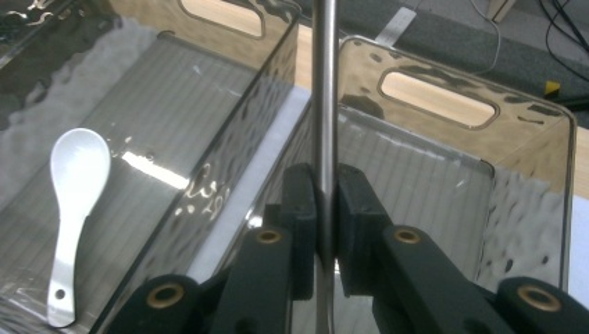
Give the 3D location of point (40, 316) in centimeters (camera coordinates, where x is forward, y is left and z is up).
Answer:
(19.7, 16.6, -9.8)

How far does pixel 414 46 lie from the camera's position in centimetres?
121.3

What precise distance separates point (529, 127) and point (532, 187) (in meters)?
0.042

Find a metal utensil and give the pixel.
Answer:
(322, 84)

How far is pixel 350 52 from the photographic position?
0.219 metres

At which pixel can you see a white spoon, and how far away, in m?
(75, 183), 0.218 m

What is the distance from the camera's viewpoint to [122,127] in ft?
0.842

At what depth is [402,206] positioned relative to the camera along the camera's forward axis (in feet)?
0.781

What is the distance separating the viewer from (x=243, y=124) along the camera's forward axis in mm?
199

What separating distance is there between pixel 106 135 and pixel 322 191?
238mm

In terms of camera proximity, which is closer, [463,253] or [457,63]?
[463,253]

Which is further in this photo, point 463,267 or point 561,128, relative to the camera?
point 463,267

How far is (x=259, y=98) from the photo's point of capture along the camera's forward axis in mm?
206

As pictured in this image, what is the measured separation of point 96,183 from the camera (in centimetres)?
22.0

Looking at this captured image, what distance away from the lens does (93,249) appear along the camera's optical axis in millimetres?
214

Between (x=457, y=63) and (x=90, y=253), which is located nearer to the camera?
(x=90, y=253)

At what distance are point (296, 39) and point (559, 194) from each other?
0.201 m

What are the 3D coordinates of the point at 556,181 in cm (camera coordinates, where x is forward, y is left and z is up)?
(17.8, -15.5, -0.8)

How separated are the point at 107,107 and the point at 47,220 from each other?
0.336 ft
